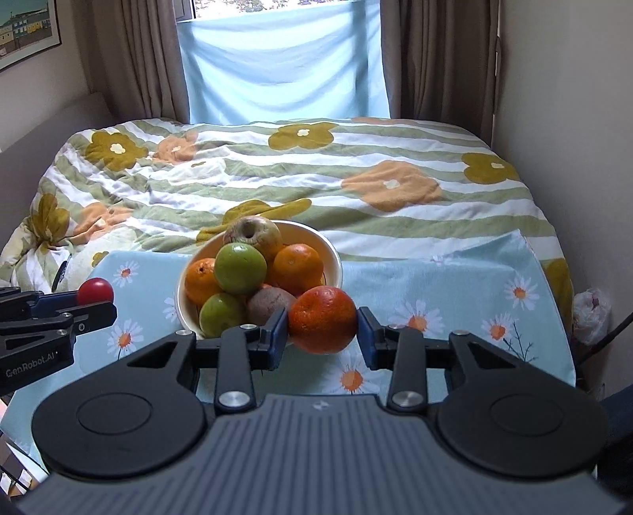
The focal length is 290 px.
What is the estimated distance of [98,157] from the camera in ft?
3.190

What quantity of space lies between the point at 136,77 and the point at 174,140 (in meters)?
0.535

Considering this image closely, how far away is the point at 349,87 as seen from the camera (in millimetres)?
1402

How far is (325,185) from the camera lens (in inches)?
33.97

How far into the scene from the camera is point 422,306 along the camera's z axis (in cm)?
32.3

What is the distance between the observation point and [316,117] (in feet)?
4.929

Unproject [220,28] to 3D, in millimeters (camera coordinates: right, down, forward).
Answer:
(-530, -1151, 1194)

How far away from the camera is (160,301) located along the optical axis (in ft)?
1.161

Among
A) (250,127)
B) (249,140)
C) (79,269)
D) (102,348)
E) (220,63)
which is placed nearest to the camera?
(102,348)

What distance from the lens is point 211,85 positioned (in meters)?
1.424

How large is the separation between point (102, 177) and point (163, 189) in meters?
0.347

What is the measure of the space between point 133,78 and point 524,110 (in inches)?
75.44

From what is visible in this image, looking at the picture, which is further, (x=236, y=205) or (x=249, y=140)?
(x=249, y=140)

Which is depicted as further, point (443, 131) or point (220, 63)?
point (220, 63)

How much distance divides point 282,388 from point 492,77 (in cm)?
144.8

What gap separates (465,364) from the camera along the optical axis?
0.070 metres

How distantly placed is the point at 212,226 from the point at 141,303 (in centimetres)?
45.0

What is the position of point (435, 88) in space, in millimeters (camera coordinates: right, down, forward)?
(559, -757, 1208)

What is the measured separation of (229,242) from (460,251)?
322 mm

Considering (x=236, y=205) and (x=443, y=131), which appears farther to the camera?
(x=443, y=131)

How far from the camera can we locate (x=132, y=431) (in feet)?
0.130

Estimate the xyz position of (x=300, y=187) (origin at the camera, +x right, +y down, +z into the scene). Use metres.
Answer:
(-0.059, -0.168, 0.862)

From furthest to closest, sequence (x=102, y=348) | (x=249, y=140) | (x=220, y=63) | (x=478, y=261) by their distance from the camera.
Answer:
(x=220, y=63), (x=249, y=140), (x=478, y=261), (x=102, y=348)
